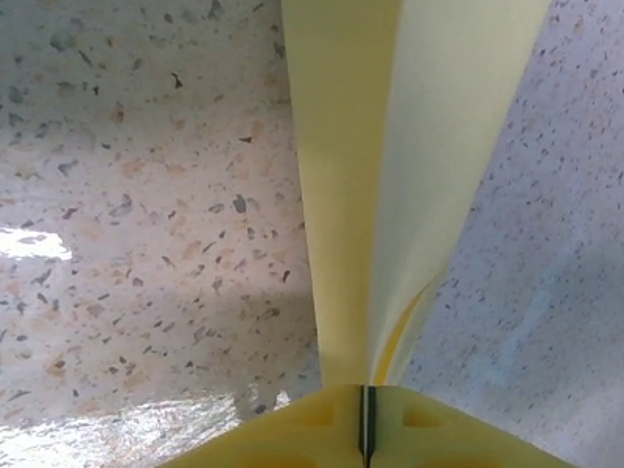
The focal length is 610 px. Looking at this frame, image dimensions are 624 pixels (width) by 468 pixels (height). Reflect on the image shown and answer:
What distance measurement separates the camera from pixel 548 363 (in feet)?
1.031

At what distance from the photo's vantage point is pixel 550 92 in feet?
0.624

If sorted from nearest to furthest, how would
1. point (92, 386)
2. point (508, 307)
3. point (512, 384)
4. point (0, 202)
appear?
point (0, 202)
point (92, 386)
point (508, 307)
point (512, 384)

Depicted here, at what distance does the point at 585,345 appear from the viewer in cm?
33.8

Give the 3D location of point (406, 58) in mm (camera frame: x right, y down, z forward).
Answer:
(20, -37, 124)

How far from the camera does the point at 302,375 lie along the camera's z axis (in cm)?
19.0

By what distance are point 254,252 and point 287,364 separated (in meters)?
0.046

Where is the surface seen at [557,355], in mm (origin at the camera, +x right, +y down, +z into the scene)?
(131, 65, 317)

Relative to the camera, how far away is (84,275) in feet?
0.419

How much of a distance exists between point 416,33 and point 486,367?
18.7cm

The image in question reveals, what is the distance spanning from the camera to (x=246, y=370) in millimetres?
173

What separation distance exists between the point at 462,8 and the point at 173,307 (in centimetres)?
9.5

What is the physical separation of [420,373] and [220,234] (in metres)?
0.125

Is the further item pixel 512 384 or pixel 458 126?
pixel 512 384

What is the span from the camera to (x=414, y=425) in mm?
79

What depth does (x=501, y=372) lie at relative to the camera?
0.283 meters

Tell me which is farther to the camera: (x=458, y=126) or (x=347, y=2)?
(x=458, y=126)

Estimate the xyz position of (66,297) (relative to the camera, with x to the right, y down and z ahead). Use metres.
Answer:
(-0.049, 0.013, 0.128)

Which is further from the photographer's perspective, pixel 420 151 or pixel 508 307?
pixel 508 307

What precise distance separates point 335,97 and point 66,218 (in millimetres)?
58

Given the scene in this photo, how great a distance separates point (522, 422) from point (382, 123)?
0.265 metres

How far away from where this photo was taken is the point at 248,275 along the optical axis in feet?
0.507

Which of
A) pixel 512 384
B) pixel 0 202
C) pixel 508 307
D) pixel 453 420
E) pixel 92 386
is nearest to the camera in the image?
pixel 453 420
